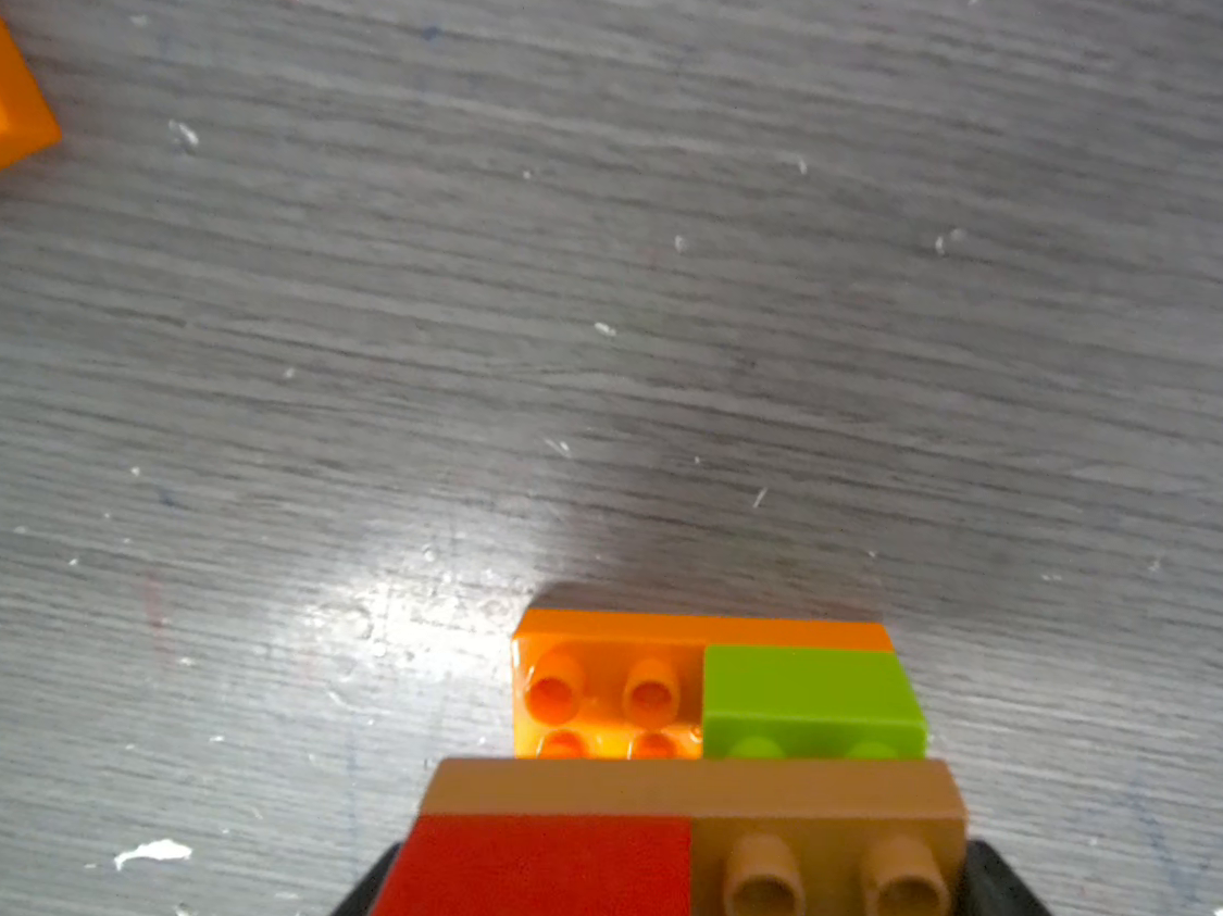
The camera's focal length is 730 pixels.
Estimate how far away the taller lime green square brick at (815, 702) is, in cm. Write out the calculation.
Actual size: about 2.9 cm
Edge pixels: (703, 701), (917, 703)
Size in the image = sqrt((917 - 703)^2 + (703 - 701)^2) = 214 px
Depth = focal length * actual size / size in the image = 730 * 2.9 / 214 = 9.9 cm
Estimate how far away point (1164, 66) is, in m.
0.104
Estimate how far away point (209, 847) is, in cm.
14.3
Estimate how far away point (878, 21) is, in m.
0.104
